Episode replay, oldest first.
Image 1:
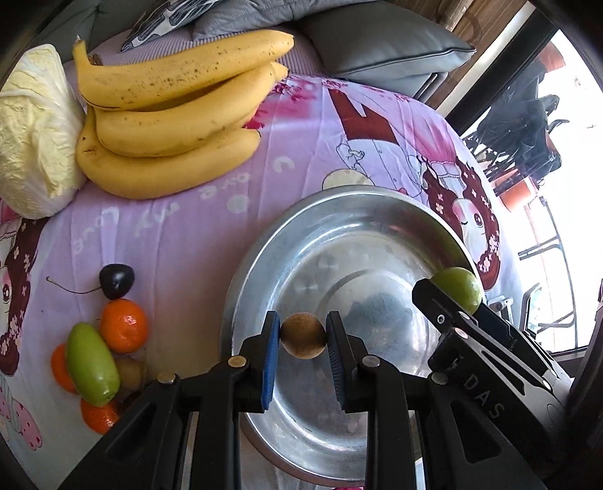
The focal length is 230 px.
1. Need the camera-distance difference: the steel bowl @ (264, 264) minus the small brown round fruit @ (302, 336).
0.028 metres
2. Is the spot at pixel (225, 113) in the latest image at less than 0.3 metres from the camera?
Yes
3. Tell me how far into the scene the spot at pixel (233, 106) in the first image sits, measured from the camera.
0.145 metres
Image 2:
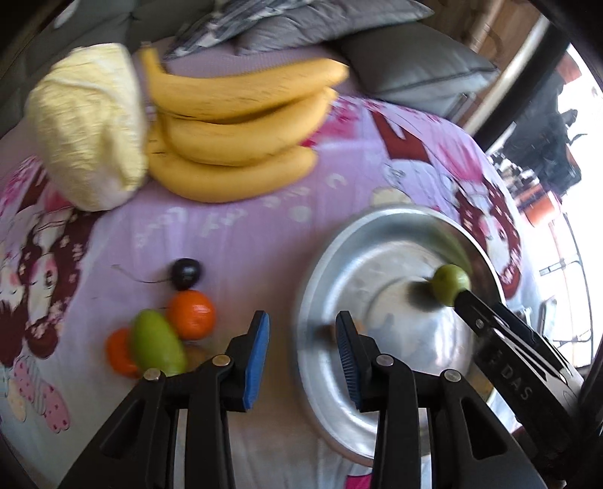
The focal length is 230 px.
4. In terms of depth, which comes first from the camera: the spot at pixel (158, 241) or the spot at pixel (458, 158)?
The spot at pixel (158, 241)
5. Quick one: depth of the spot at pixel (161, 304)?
0.164 metres
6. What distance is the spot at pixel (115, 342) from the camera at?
0.120 metres
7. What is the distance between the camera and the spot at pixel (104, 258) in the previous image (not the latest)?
0.136 metres
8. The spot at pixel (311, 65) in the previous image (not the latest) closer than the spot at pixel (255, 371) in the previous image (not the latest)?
No
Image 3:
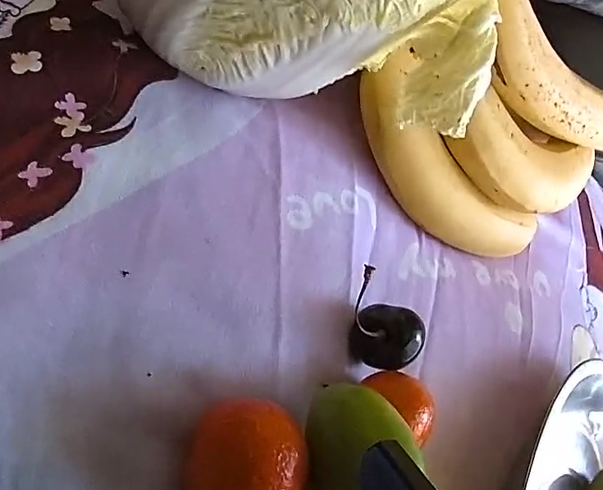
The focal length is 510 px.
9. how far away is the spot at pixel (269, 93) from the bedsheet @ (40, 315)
0.128 metres
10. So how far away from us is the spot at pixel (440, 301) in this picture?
0.244 metres
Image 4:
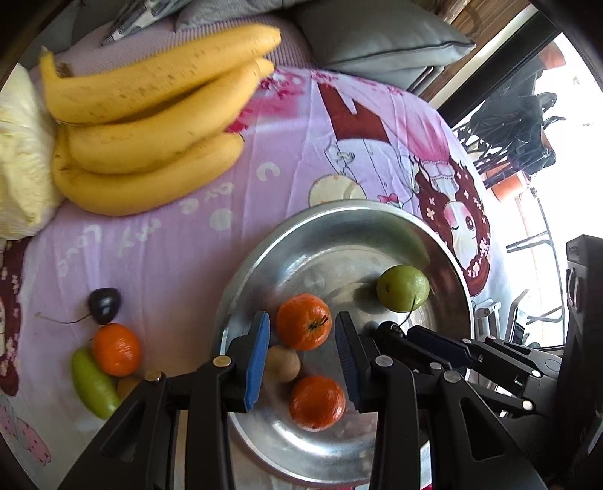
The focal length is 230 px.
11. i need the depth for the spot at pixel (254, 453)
0.106 metres
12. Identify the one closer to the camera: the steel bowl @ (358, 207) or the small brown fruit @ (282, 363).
The small brown fruit
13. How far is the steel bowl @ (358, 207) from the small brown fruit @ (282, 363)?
0.123 metres
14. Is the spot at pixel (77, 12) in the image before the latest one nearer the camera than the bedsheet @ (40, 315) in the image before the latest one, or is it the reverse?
The bedsheet @ (40, 315) in the image before the latest one
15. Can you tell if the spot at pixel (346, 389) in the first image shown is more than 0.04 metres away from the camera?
Yes
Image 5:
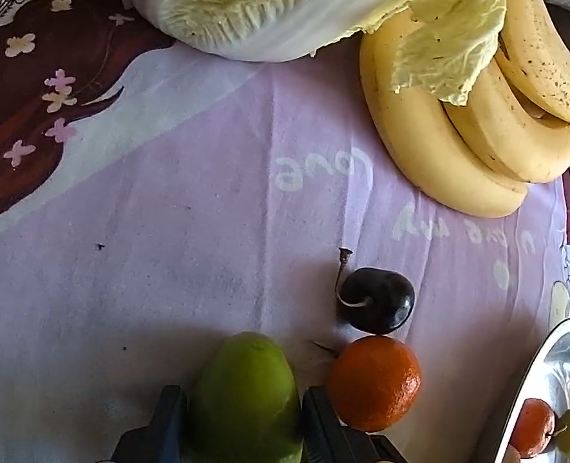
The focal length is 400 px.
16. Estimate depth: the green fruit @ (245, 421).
0.102 metres
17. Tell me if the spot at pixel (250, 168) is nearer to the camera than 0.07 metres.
No
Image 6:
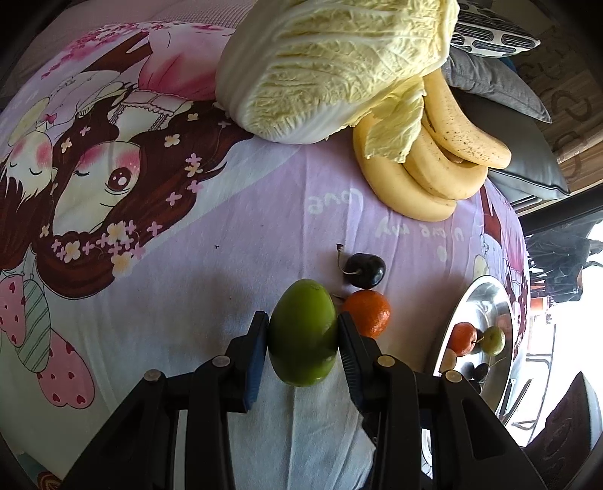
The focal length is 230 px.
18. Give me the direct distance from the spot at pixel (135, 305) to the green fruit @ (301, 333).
0.106 metres
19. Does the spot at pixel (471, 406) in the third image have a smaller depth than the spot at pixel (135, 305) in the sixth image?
No
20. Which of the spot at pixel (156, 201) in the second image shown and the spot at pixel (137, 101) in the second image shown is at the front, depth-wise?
The spot at pixel (137, 101) in the second image shown
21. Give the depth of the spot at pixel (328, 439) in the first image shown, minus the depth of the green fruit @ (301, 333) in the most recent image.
0.029 metres
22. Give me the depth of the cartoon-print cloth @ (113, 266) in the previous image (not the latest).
0.119 metres
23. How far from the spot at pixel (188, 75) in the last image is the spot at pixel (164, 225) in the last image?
0.164 metres
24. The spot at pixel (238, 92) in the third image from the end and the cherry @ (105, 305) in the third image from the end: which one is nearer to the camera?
The cherry @ (105, 305) in the third image from the end
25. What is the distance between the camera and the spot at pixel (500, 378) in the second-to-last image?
0.199 metres
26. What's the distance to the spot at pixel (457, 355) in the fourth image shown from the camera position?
0.122 metres
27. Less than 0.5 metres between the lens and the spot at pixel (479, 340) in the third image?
Yes
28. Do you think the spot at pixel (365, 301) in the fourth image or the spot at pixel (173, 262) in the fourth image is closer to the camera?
The spot at pixel (173, 262) in the fourth image
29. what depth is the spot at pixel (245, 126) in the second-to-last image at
0.156 metres
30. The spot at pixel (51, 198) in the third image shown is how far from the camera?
0.153 metres
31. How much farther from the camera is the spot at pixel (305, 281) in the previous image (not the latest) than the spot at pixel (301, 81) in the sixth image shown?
0.058 metres
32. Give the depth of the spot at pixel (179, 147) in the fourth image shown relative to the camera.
0.127 metres
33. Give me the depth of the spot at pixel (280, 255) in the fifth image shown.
0.148 metres
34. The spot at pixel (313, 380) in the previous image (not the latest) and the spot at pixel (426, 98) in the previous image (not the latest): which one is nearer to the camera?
The spot at pixel (313, 380) in the previous image (not the latest)
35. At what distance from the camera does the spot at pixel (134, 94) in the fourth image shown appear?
0.087 metres
